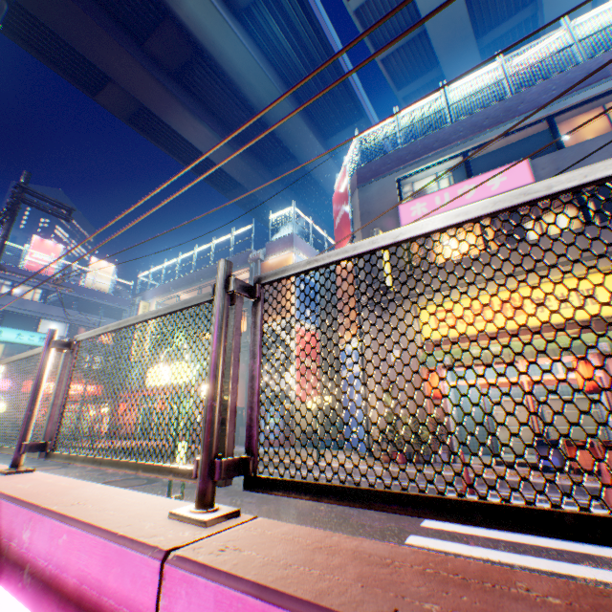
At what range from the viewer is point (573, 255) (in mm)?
9266

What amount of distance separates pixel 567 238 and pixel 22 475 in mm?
13008

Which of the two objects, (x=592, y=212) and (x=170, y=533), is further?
(x=170, y=533)

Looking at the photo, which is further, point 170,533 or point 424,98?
point 424,98

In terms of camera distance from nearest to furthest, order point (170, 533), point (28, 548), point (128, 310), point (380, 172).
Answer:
1. point (170, 533)
2. point (28, 548)
3. point (380, 172)
4. point (128, 310)

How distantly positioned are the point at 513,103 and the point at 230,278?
14856 millimetres

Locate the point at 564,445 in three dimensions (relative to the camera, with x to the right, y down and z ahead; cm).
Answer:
(691, 372, 818)

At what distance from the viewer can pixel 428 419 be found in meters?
10.2

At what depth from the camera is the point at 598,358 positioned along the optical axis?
8.54 metres

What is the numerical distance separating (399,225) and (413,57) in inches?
653

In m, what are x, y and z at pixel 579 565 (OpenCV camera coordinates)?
(3.14, 2.99, 3.52)

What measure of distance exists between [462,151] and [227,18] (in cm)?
1720

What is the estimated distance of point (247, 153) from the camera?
1155 inches

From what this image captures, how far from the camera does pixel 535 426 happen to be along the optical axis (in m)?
8.87

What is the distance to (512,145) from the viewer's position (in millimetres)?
11836

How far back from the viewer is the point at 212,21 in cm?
1872

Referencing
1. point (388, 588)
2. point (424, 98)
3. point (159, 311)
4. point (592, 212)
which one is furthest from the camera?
point (424, 98)

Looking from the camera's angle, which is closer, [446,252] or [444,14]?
[446,252]

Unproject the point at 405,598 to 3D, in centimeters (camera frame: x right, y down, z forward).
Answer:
(25, 73, 76)

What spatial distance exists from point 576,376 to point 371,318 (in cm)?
637

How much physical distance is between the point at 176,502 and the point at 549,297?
11346mm

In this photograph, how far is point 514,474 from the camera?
7.66 meters

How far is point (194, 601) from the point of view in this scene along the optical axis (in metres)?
0.92
